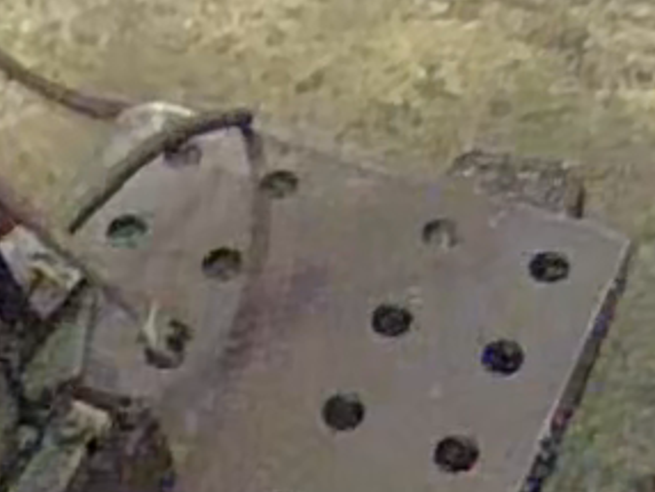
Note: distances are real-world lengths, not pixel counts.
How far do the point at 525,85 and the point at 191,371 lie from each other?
37.8cm

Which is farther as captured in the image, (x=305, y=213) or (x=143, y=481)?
(x=305, y=213)

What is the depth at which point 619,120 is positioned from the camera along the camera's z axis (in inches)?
42.01

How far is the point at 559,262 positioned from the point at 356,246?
0.418ft

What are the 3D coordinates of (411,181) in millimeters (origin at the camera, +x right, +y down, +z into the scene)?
(55, -42, 979)

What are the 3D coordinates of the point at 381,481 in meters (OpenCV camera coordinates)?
(0.030, 0.133, 0.842)

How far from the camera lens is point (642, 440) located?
913 millimetres

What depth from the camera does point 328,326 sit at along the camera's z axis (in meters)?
0.895

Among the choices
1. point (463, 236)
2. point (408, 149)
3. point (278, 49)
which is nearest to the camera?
point (463, 236)

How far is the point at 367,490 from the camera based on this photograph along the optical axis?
33.00 inches

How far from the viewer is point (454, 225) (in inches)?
36.96

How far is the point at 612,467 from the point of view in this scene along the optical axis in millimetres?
901

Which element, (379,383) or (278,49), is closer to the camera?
(379,383)

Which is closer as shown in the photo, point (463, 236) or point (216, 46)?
point (463, 236)

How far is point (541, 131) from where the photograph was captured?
1060mm

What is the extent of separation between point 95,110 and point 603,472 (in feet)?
1.633

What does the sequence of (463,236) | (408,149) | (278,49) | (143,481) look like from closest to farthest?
(143,481), (463,236), (408,149), (278,49)

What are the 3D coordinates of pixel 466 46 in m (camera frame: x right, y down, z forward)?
(0.107, -0.154, 1.147)

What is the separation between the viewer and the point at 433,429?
2.818 feet

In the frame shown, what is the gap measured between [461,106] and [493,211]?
160 mm

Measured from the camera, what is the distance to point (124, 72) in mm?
1177

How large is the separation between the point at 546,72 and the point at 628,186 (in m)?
0.133

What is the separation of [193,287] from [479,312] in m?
0.173
